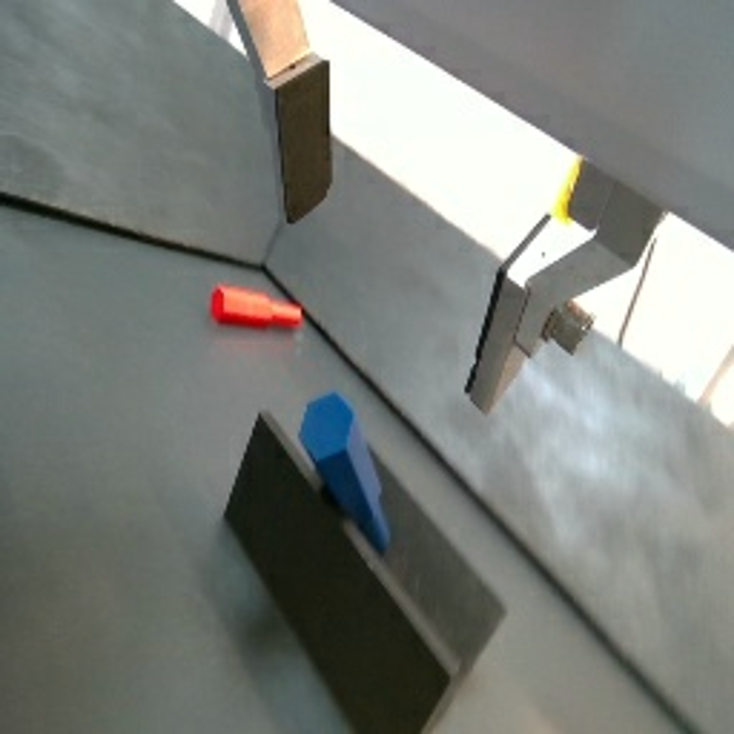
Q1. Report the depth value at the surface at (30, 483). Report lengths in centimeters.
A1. 18.5 cm.

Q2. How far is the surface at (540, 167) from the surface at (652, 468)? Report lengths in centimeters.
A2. 32.8 cm.

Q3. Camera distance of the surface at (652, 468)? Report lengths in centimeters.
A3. 38.3 cm.

